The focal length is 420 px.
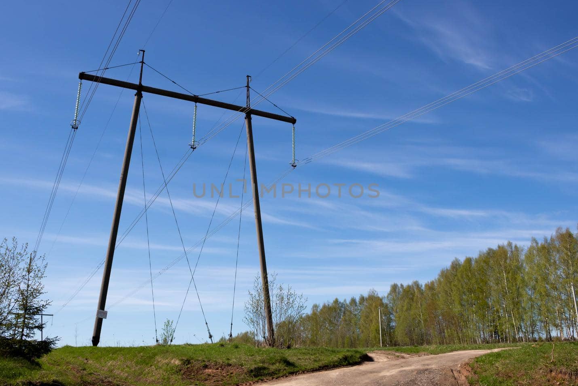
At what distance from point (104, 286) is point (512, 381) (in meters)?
18.1

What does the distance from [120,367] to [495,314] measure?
148 feet

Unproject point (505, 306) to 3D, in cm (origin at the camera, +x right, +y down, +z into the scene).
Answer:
(2497, 1306, 4906)

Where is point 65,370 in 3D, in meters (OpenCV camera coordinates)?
(-9.20, 7.31, 17.34)

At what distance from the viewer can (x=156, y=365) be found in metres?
17.7

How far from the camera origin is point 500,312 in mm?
48270

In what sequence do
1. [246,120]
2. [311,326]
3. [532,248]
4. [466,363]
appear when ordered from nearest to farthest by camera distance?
[466,363], [246,120], [532,248], [311,326]

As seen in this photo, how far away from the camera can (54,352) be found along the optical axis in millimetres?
23787

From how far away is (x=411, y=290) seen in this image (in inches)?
3070

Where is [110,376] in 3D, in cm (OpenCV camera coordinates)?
(-705, 724, 1663)

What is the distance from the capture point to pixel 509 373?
1255cm

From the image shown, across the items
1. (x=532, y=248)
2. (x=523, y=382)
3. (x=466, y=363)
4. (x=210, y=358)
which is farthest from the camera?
(x=532, y=248)

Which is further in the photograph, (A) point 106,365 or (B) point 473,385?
(A) point 106,365

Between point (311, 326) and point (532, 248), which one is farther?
point (311, 326)

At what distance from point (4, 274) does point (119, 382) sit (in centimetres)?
620

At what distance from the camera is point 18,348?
1610 centimetres

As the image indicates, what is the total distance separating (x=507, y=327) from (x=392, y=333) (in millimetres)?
29645

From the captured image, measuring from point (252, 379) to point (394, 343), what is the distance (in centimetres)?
6451

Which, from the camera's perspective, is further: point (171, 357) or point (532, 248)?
point (532, 248)

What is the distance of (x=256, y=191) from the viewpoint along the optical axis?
2375 centimetres

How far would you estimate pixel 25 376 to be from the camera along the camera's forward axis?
529 inches

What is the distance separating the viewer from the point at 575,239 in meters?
38.2

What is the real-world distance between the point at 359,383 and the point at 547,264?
36.8m
